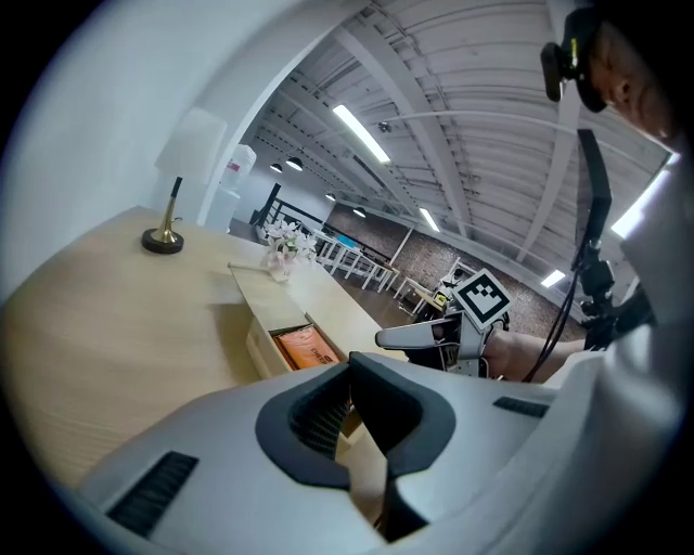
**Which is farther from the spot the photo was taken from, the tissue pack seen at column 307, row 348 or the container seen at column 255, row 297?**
container

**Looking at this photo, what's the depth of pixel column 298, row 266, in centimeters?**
50.8

